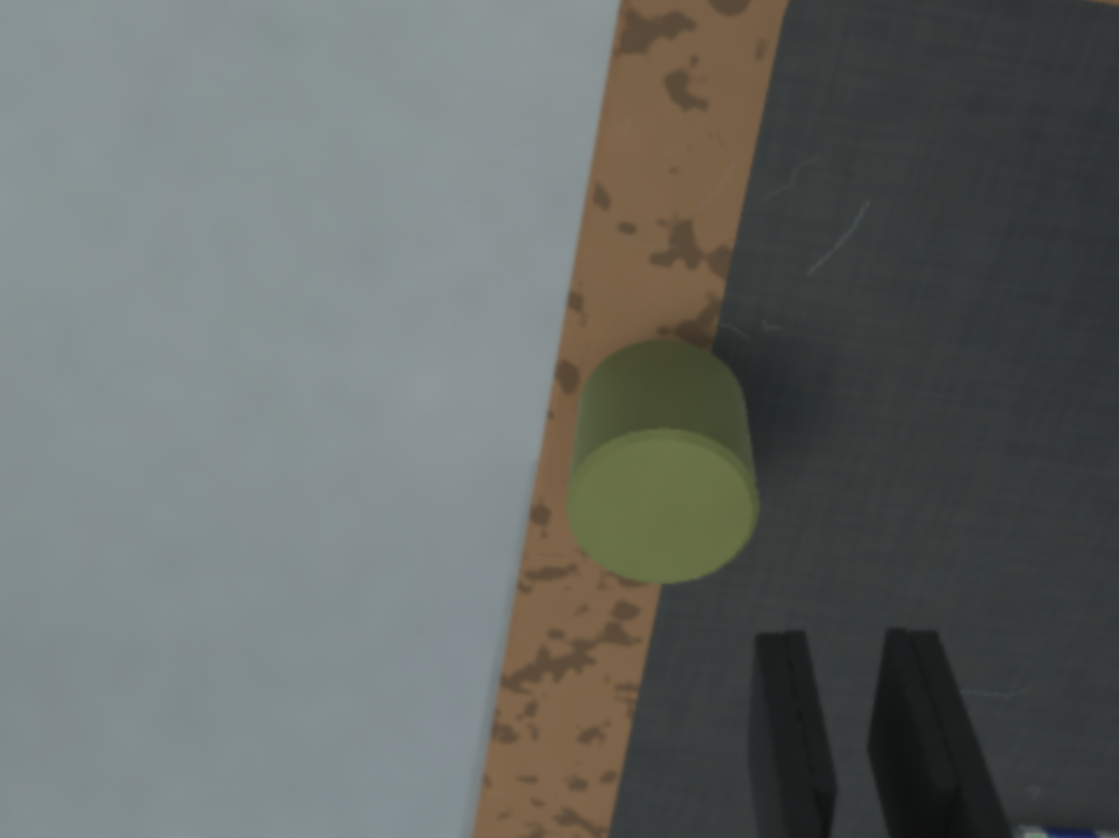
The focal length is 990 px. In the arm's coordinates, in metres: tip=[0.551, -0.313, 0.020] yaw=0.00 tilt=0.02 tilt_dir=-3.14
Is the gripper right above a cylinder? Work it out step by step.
Cylinder: at (662, 465)
Spot straight below the gripper: (762, 320)
Gap right in the image ~ -0.021 m
Gap up in the image ~ -0.011 m
Image right, in the arm's axes = (cos(yaw), sin(yaw)) = (cos(0.00), sin(0.00)) = (1.000, 0.000)
Image up, in the arm's axes = (-sin(yaw), cos(yaw)) = (0.000, 1.000)
Move = gap right * image right + gap up * image up = -0.021 * (1.000, 0.000) + (-0.011) * (0.000, 1.000) = (-0.021, -0.011) m
Target = tip + move = (0.551, -0.313) + (-0.021, -0.011) = (0.530, -0.324) m
Length of the move = sqrt((-0.021)**2 + (-0.011)**2) = 0.024 m
Lined up (within 0.02 m)? 0.024 >= 0.02, so no
